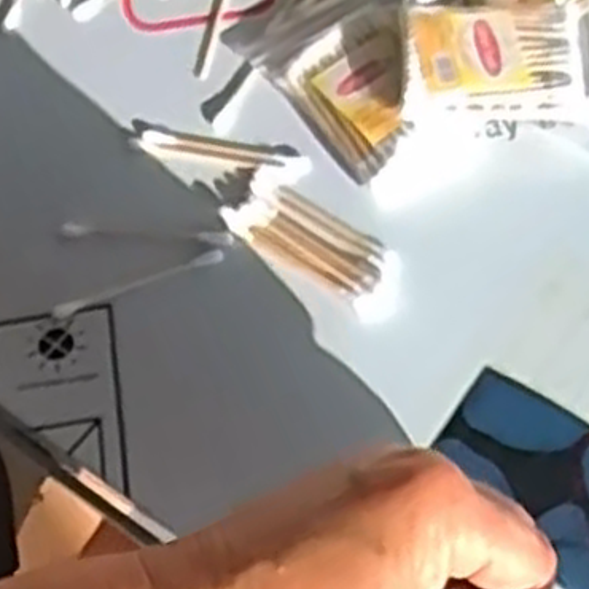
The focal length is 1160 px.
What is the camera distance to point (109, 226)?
1.614 feet

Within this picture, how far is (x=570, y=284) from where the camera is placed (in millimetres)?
469

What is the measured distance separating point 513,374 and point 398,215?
3.27 inches

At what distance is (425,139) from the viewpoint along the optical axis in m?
0.485

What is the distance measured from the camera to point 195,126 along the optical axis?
513 millimetres

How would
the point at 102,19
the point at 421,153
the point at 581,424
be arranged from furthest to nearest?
1. the point at 102,19
2. the point at 421,153
3. the point at 581,424

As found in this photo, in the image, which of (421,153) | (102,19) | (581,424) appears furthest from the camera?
(102,19)

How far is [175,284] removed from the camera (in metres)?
0.475

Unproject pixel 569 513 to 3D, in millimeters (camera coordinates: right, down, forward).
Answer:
(101, 81, 423)

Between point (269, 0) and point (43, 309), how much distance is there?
180 millimetres

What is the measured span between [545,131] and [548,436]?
136mm

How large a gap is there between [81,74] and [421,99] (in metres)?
0.157

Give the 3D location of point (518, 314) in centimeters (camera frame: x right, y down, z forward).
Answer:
(8.9, 0.8, 46.1)

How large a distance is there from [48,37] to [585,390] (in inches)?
11.38

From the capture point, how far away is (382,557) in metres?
0.288

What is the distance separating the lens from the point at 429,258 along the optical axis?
1.563 feet

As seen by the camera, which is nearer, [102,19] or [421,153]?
[421,153]

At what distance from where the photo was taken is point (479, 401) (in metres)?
0.447

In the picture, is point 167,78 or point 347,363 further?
point 167,78

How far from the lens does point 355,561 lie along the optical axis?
0.939 feet

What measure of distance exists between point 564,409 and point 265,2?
0.769 feet

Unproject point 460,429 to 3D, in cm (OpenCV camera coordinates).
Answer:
(6.4, 5.2, 44.4)
